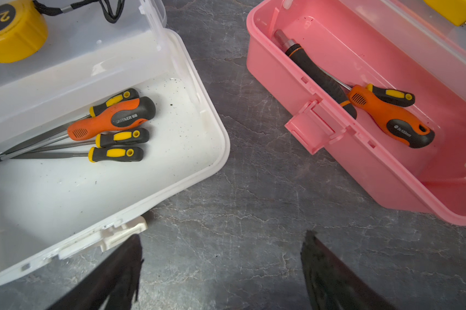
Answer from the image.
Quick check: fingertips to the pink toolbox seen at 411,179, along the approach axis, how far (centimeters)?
6.6 centimeters along the approach axis.
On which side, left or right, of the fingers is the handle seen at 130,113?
The answer is left.
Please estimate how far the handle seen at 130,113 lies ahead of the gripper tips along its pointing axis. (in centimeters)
14.1 centimeters from the fingertips.
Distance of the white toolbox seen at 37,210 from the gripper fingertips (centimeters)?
Looks like 24.0 centimeters.
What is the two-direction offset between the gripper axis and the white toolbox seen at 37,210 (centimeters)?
It's 21.0 centimeters left and 7.1 centimeters down.
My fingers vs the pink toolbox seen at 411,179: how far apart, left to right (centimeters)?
Probably 16.4 centimeters right.
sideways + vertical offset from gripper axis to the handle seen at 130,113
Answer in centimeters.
It's 10.4 centimeters left and 2.2 centimeters up.
